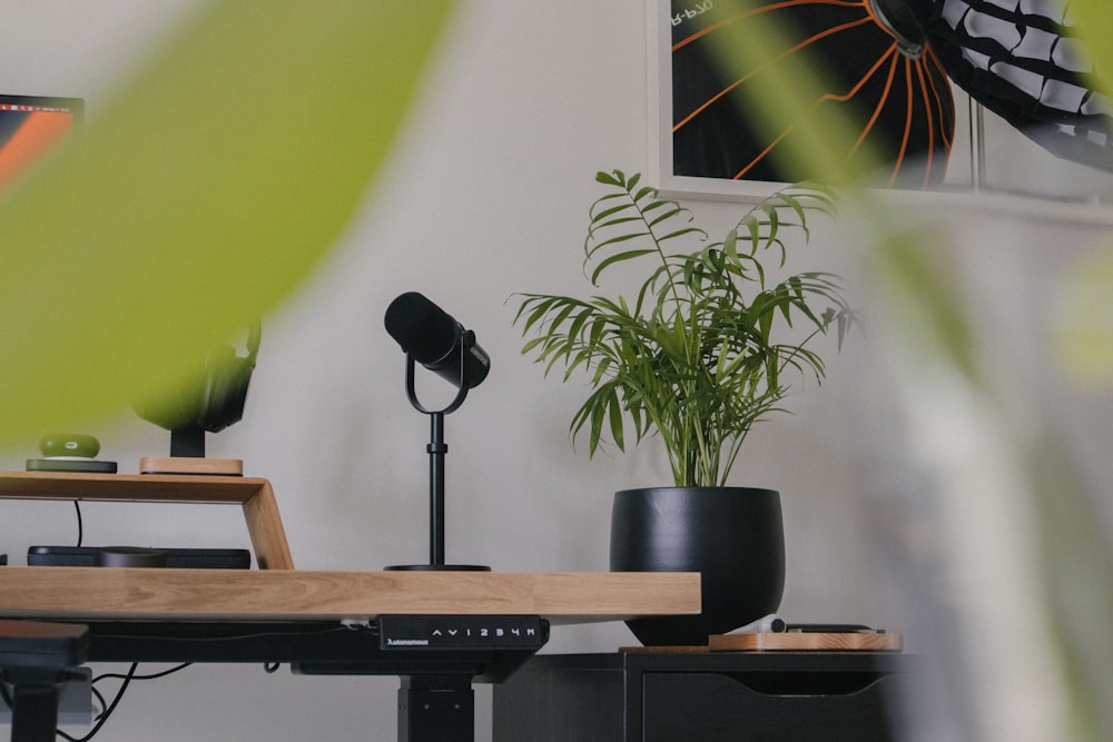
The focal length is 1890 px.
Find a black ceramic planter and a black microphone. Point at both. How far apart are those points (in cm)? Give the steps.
Black ceramic planter: pixel (707, 550), depth ~ 231.1 cm
Black microphone: pixel (436, 340), depth ~ 230.5 cm
Gap across the image ~ 41.7 cm
Depth gap = 231.1 - 230.5 = 0.6 cm
Straight-line distance = sqrt(gap across the image**2 + depth gap**2) = sqrt(41.7**2 + 0.6**2) = 41.7 cm
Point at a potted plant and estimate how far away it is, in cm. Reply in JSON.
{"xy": [691, 381], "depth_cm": 241.5}
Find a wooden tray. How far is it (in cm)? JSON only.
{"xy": [806, 642], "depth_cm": 220.7}
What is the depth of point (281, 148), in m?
0.910
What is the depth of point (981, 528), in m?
0.947
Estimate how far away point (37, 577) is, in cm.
184.1
